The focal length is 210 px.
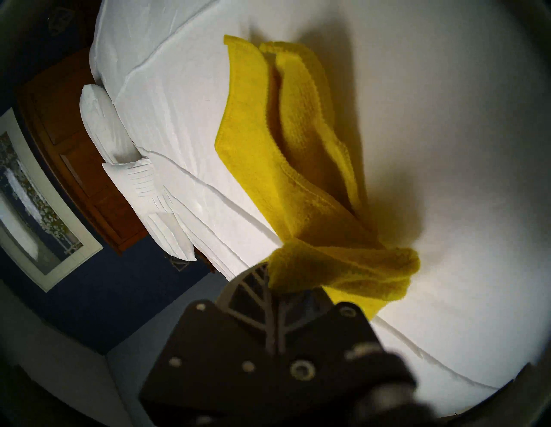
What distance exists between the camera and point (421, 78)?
62 millimetres

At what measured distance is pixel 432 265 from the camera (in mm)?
93

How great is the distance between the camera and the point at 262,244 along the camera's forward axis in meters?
0.301

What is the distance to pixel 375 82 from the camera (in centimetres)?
7.4

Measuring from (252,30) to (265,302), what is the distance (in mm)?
142

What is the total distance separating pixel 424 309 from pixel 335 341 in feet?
0.289

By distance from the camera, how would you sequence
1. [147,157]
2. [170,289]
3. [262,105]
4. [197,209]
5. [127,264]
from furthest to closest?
[170,289]
[127,264]
[147,157]
[197,209]
[262,105]

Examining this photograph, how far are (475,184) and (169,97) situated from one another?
0.342 metres

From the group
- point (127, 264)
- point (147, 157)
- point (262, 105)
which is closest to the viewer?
point (262, 105)

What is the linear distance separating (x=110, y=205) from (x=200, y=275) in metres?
1.371

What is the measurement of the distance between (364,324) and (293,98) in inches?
3.80

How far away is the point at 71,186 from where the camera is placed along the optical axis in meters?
1.345

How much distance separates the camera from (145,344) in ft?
6.932

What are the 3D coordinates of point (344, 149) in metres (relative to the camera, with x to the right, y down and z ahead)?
(0.032, -0.027, 0.092)

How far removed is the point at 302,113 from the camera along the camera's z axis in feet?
0.309

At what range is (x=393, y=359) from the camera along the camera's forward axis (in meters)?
0.052

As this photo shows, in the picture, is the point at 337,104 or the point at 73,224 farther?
the point at 73,224

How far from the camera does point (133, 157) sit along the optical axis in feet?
3.308

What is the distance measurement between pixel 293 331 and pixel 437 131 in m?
0.087

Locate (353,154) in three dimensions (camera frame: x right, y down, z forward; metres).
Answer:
(0.039, -0.027, 0.100)

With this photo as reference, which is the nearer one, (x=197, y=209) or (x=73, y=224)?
(x=197, y=209)

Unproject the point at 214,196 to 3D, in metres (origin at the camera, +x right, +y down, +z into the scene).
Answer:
(-0.100, -0.023, 0.359)

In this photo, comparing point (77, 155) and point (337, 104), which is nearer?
point (337, 104)
